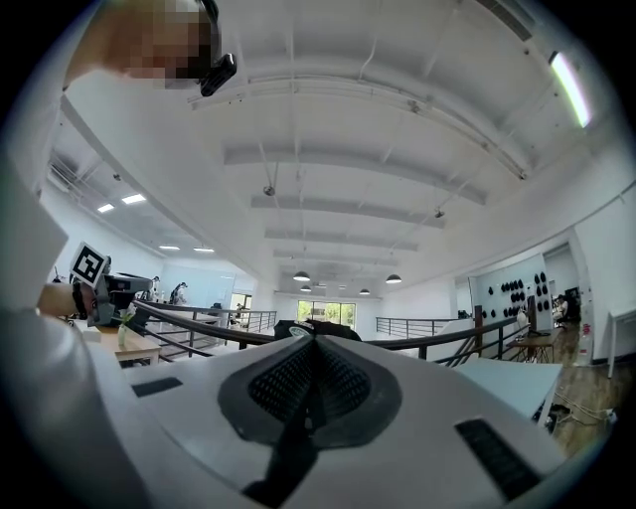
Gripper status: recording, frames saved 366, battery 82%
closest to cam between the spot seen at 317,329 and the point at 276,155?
The spot seen at 317,329 is closer.
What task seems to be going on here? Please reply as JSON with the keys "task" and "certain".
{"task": "operating hand-held grippers, perhaps to record a demonstration", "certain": false}
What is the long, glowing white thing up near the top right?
A ceiling light
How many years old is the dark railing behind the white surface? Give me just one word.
Unknown
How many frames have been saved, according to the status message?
366 frames
